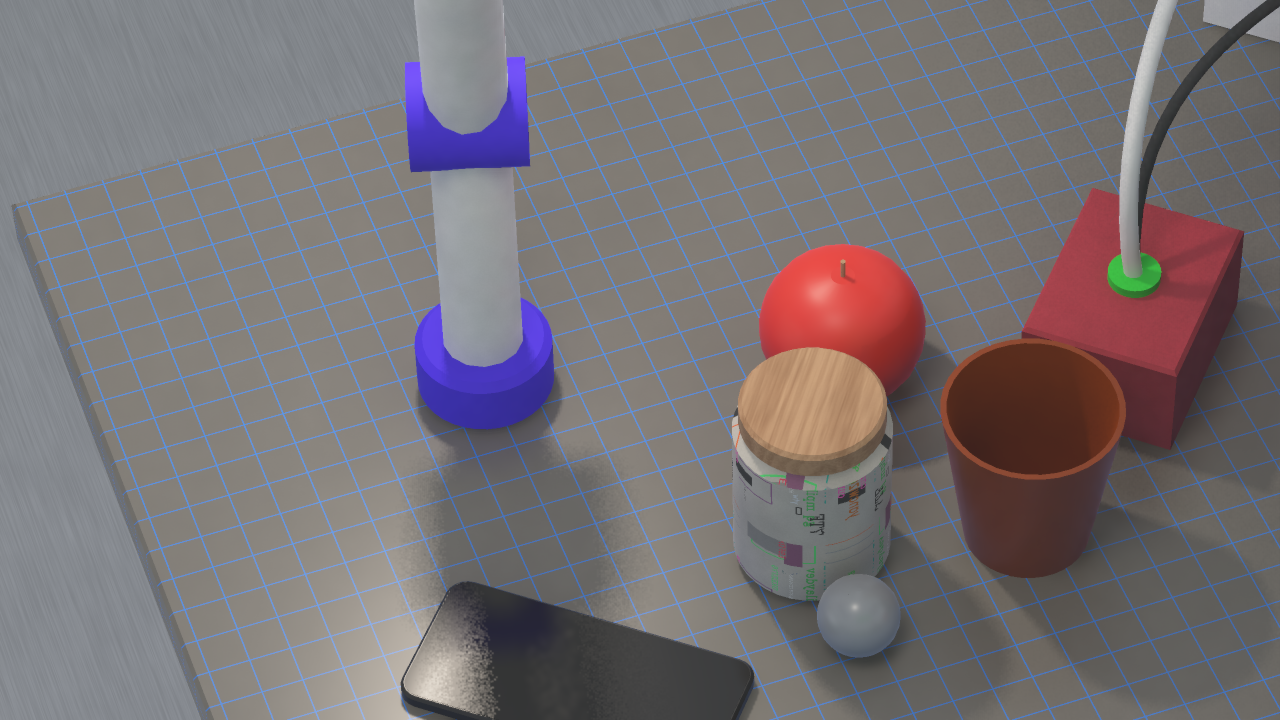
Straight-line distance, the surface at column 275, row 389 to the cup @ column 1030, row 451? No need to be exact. 38 centimetres.
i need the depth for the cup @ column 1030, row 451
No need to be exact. 251 centimetres.
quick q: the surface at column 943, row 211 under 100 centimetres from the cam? No.
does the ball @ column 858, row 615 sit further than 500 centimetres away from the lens No.
